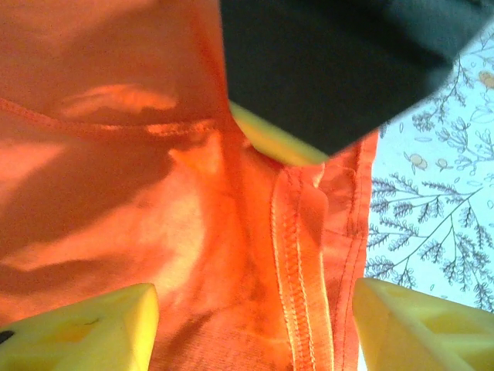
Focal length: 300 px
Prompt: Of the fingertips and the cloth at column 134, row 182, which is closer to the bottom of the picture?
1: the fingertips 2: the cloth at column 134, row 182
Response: 1

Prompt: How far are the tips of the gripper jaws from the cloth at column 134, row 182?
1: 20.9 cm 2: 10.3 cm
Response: 2

